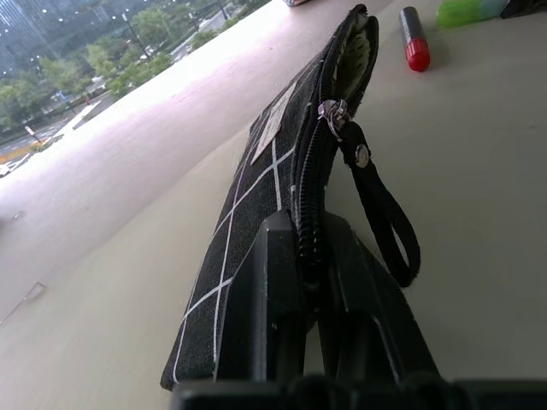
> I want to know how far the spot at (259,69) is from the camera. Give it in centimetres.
39.7 centimetres
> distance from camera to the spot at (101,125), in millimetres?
505 millimetres
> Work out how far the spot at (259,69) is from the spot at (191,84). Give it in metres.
0.114 metres
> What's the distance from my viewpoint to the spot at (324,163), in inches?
3.6 inches
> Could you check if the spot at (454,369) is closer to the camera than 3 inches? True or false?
False
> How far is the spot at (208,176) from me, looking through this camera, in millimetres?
271 millimetres
